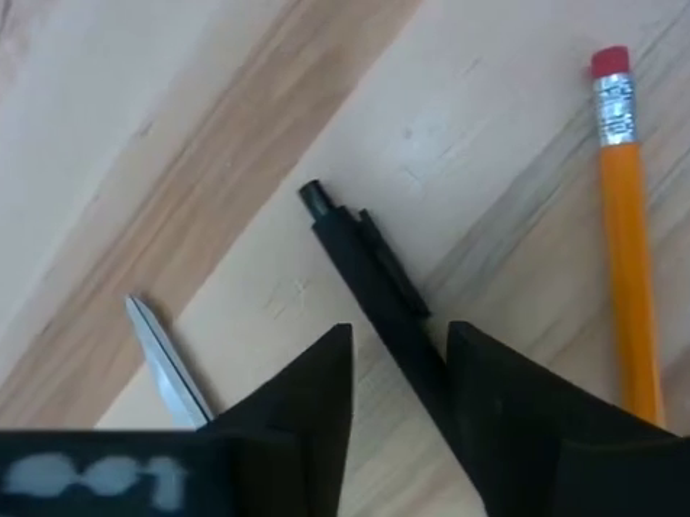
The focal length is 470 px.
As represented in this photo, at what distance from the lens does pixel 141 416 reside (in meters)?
0.134

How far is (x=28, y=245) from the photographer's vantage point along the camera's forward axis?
5.55 inches

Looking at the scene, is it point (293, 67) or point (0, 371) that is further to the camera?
point (0, 371)

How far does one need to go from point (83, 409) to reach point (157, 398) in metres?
0.026

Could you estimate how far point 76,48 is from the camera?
0.431 feet

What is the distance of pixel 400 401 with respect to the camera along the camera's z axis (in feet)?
0.370

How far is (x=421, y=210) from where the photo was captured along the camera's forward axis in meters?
0.108

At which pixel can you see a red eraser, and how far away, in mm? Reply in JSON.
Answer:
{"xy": [610, 62], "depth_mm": 91}

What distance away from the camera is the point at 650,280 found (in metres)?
0.094

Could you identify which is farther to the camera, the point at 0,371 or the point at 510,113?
the point at 0,371

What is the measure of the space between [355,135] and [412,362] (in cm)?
5.5

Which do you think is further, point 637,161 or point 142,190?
point 142,190

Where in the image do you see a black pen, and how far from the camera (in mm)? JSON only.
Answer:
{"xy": [367, 265], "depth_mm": 109}

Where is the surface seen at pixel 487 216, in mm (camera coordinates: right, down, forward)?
(32, -9, 104)

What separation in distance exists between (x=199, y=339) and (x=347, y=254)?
4.9cm

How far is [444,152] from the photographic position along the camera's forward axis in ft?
0.347

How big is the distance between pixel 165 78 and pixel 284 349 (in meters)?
0.077

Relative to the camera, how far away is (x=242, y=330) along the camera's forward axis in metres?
0.123

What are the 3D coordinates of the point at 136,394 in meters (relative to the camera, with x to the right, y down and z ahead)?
(-0.059, 0.039, 0.134)
